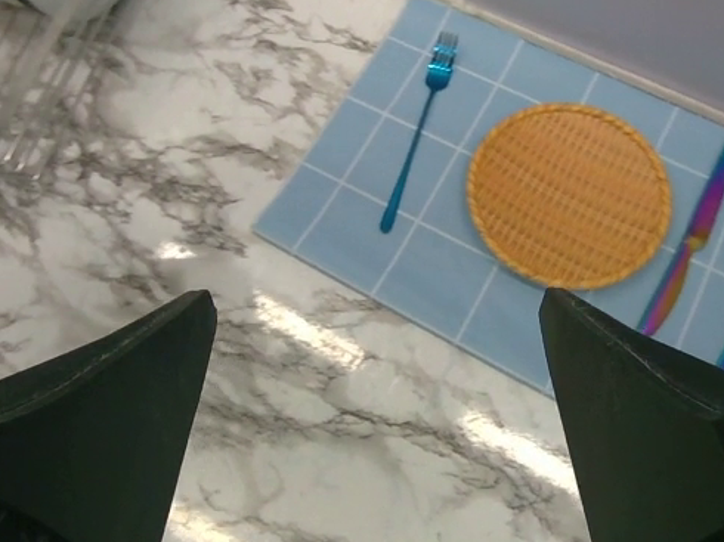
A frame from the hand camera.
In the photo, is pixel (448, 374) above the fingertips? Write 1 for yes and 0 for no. 0.
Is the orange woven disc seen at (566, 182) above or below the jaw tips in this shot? Above.
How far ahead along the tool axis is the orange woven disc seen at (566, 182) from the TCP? ~11.4 inches.
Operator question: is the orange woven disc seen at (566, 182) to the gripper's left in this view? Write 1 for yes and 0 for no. 0
